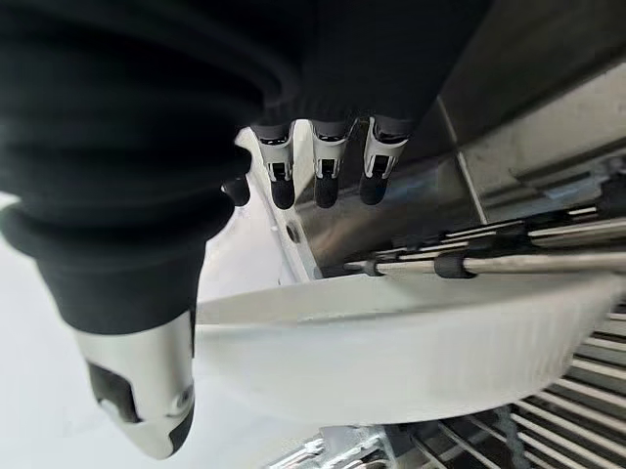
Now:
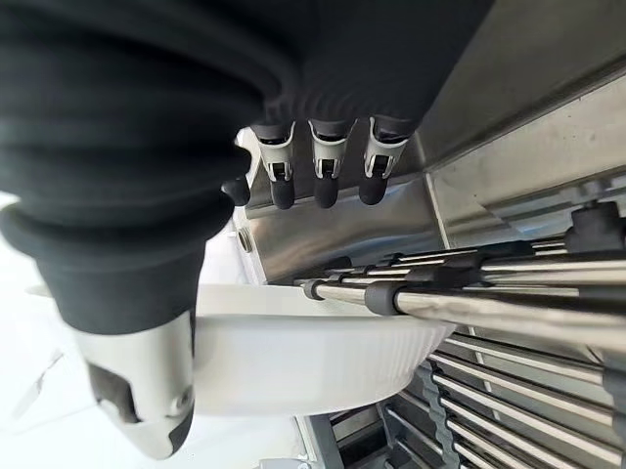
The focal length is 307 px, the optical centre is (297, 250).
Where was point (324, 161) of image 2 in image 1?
on the gripper
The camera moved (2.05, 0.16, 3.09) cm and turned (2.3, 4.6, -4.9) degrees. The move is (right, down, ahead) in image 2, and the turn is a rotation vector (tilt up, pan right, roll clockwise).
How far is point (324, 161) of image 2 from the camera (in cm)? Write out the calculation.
Same point in image 1: it moves with the camera, so can't triangulate
Estimated depth ≈ 16.0 cm
